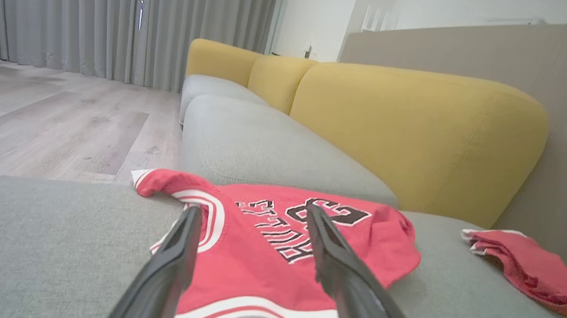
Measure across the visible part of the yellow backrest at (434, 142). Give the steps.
Real span ≈ 109.6 cm
Edge pixels: (291, 111), (534, 164)
Apparent span = √((534 - 291)² + (164 - 111)²) = 249 px
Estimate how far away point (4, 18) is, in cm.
255.8
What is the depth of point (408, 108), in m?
0.791
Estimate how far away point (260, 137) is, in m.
0.781
